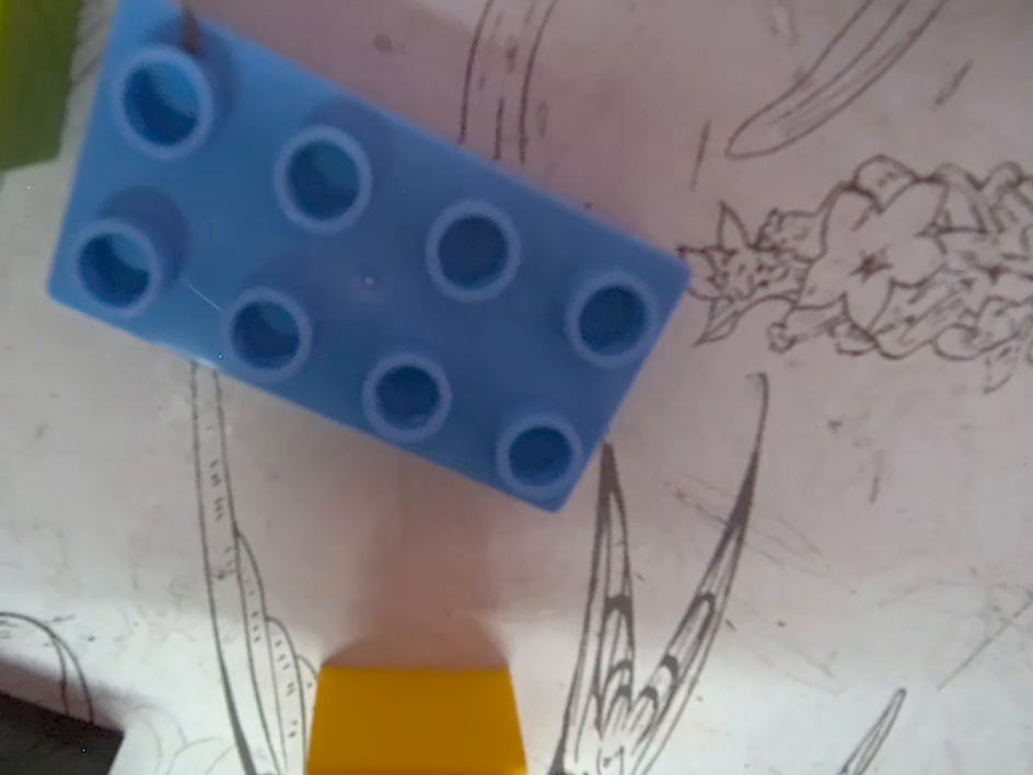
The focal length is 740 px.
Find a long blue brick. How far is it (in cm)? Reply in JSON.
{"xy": [293, 239], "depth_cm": 7.7}
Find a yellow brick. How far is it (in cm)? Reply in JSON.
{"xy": [410, 731], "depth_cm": 10.9}
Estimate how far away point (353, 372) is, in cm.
8.2
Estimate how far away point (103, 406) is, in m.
0.105
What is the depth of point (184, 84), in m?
0.071
